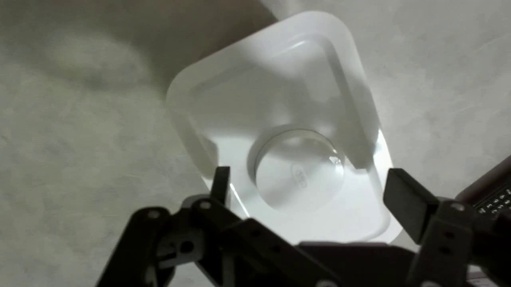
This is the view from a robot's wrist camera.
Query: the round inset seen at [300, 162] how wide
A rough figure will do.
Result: 5 centimeters
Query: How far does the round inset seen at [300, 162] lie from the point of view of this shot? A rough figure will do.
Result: 17 centimeters
